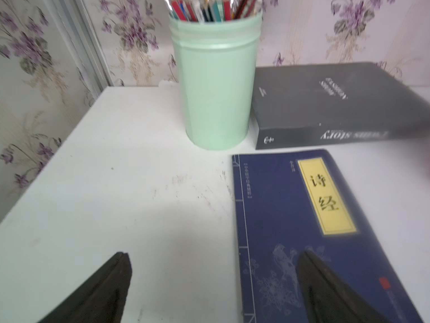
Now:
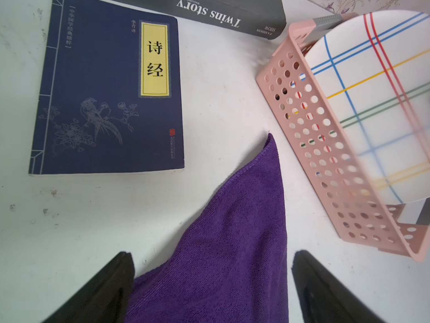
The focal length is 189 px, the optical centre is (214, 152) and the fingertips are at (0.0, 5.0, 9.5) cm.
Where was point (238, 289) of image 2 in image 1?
out of view
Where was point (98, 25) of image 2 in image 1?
[266, 173]
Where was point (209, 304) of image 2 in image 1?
out of view
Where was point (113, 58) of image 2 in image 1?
[286, 199]
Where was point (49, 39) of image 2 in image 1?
[235, 193]
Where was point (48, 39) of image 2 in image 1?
[235, 194]
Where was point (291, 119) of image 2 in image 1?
out of view
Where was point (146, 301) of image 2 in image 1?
out of view
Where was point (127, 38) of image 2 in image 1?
[291, 178]
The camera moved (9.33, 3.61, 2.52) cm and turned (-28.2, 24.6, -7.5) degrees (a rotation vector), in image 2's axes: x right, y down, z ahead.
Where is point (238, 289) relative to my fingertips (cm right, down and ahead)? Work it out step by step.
Same point in image 1: out of view, so can't triangulate
Depth by eye ≈ 19.7 cm
Right of the camera ≈ 2.5 cm
Down from the camera ≈ 13.4 cm
Offset = (right, down, depth) − fingertips = (2.5, 13.4, 19.7) − (0.0, 5.0, 9.5) = (2.5, 8.4, 10.2) cm
If I closed now, would that point be between the fingertips? no
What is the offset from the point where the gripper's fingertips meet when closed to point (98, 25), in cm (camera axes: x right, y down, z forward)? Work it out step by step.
Same point in image 1: (266, 173)
Lens distortion: small
Corrected for the turn = (266, 173) rotated by (28.2, -24.6, 7.5) degrees = (186, 77)
Parallax in x = 186 − 98 = 88 px
Pixels from centre = 186 − 214 = -28 px
Depth = (focal length × move right − pixels from centre × move ahead) / parallax = (189 × 9.33 − (-28) × 2.52) / 88 = (1763.37 − (-70.56)) / 88 = 1833.93 / 88 = 20.8 cm
Right of the camera ≈ -12.9 cm
Down from the camera ≈ -13.2 cm
Offset = (right, down, depth) − fingertips = (-12.9, -13.2, 20.8) − (0.0, 5.0, 9.5) = (-12.9, -18.2, 11.3) cm
If I closed now, would that point be between the fingertips? no
